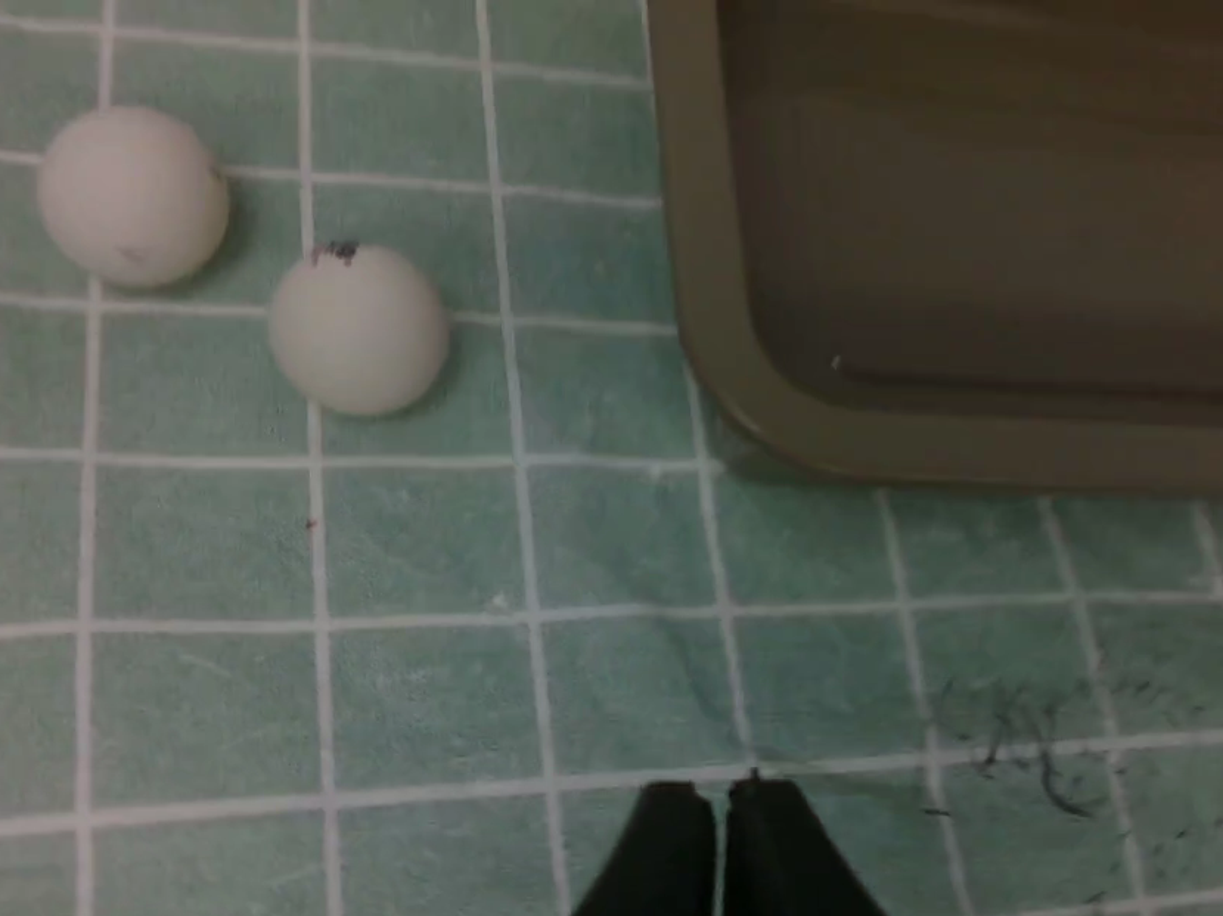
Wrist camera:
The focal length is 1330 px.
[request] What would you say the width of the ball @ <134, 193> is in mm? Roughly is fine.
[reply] 38 mm
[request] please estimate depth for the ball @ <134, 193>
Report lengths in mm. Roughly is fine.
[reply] 289 mm
